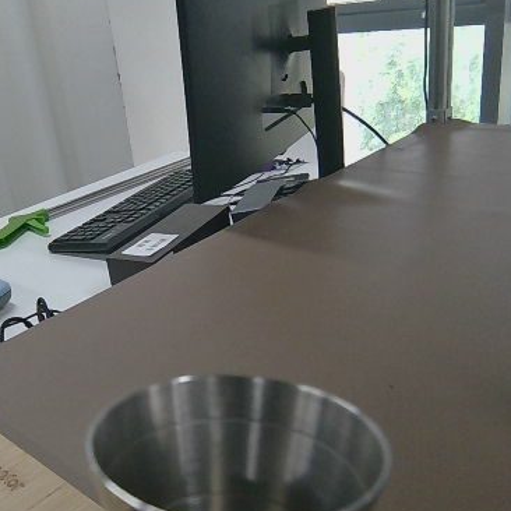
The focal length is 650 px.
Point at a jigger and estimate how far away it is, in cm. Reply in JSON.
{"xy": [240, 483], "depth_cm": 22.9}
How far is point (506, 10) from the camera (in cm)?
218.9
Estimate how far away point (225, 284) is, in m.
0.694
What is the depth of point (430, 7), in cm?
106.2
